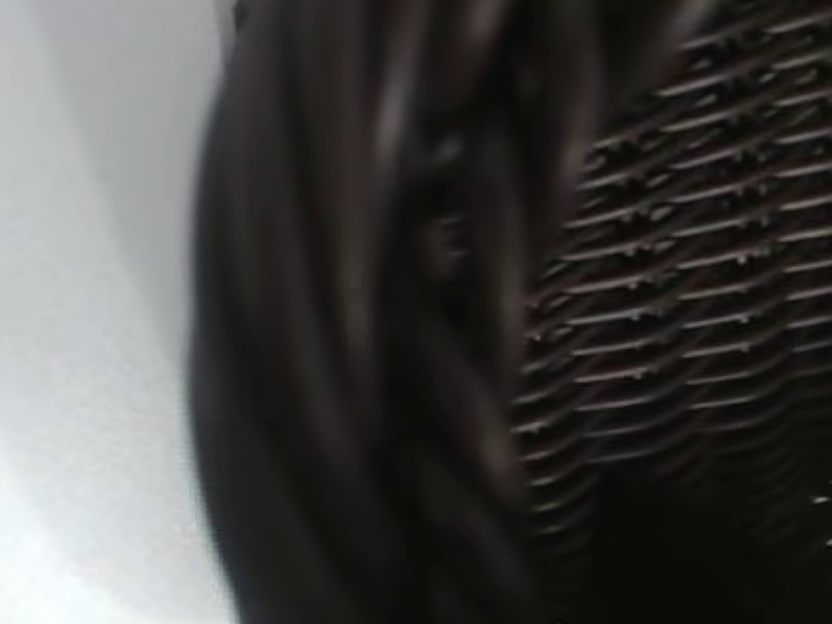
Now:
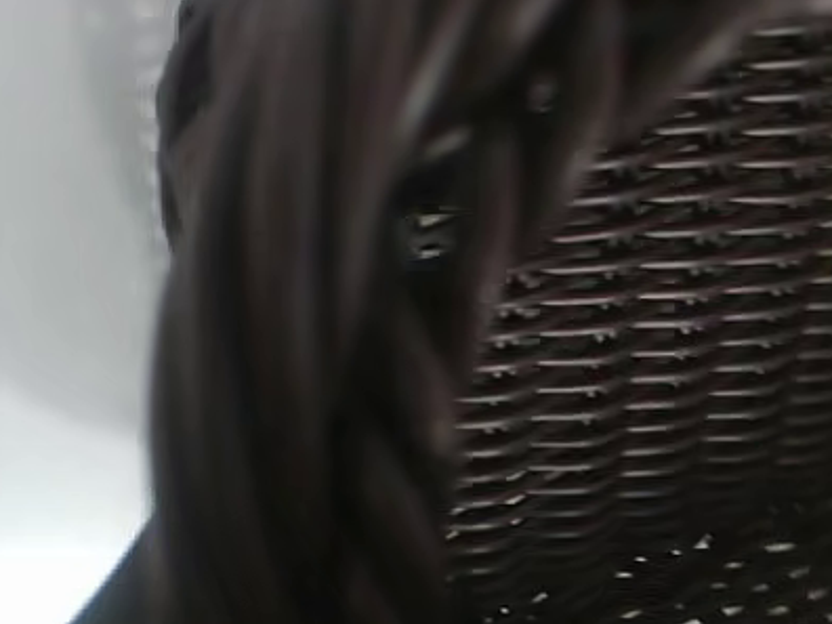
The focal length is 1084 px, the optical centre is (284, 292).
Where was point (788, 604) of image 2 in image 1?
out of view
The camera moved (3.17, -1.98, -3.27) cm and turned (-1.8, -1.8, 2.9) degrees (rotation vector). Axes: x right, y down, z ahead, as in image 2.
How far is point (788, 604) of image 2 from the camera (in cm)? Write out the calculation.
Same point in image 1: out of view, so can't triangulate
Estimated depth ≈ 23.4 cm
